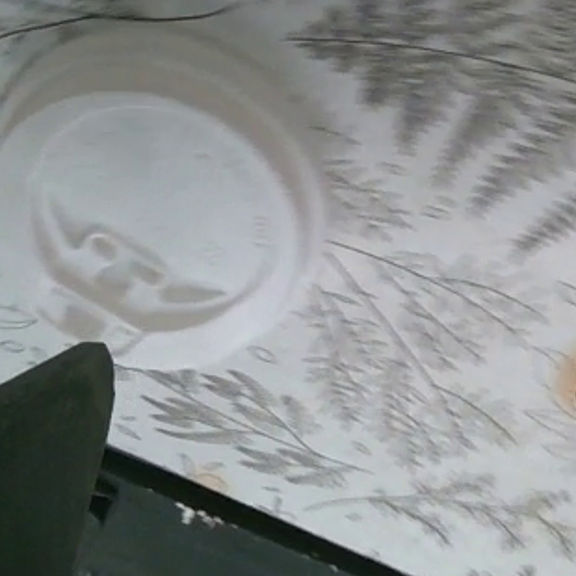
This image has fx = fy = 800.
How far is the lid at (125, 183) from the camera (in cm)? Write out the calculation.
Real span: about 8.4 cm
Edges: (1, 121), (307, 274)
Span in pixels = sqrt((307 - 1)^2 + (274 - 121)^2) = 342 px
Distance from the camera = focal length * real span / span in pixels = 800 * 8.4 / 342 = 19.6 cm
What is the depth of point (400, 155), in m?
0.20
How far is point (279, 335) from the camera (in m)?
0.23
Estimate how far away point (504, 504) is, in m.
0.27
